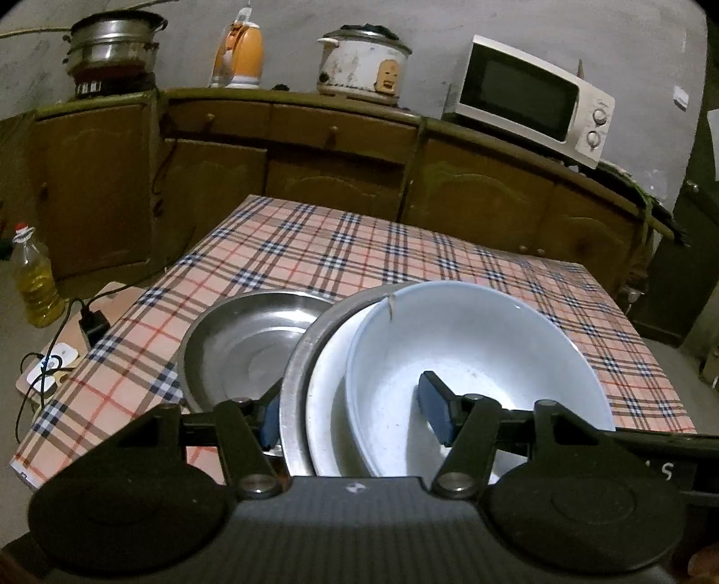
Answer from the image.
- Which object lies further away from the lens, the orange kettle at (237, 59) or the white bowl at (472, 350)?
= orange kettle
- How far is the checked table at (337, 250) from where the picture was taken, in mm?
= 540
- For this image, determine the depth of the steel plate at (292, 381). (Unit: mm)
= 112
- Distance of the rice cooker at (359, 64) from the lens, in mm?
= 739
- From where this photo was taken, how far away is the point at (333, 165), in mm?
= 785
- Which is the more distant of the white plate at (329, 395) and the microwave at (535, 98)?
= microwave
